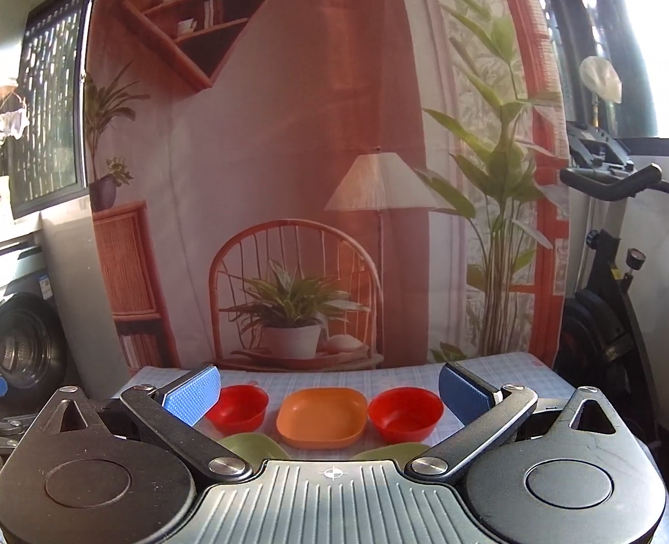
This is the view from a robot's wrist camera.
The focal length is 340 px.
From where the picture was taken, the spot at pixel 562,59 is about 36 inches away.
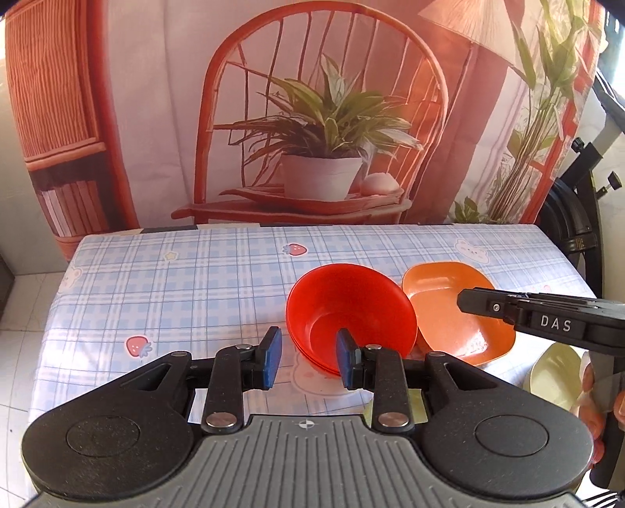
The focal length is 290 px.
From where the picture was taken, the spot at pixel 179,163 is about 16 inches away.
